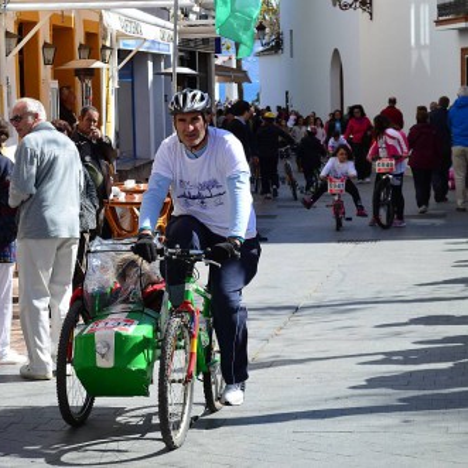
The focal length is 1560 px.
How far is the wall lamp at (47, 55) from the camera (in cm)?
2048.4
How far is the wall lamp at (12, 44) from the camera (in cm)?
1750.0
